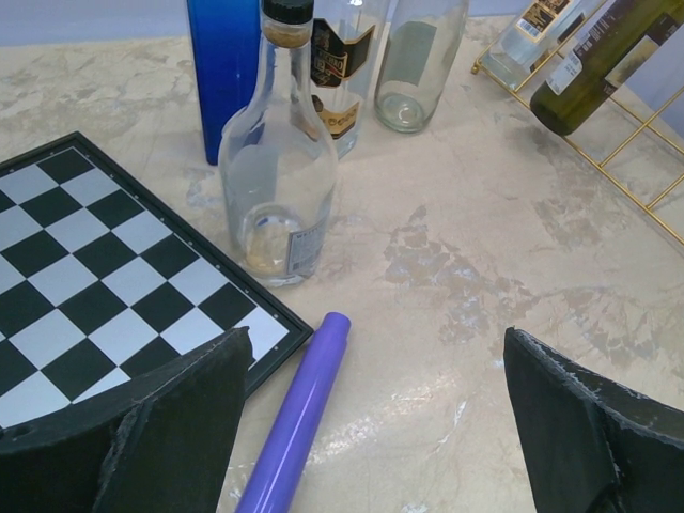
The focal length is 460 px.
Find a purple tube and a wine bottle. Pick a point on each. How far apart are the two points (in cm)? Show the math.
Purple tube: pixel (269, 491), depth ≈ 30.8 cm
Wine bottle: pixel (638, 24), depth ≈ 50.0 cm
Offset in the image plane ≈ 54.4 cm
Depth offset = 50.0 - 30.8 = 19.2 cm
Total distance = √(offset in the image plane² + depth offset²) = √(54.4² + 19.2²) = 57.7 cm
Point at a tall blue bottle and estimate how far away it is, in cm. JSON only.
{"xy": [226, 32], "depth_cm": 38.2}
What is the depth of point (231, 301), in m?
0.391
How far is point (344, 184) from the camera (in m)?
0.524
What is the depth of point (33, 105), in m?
0.479
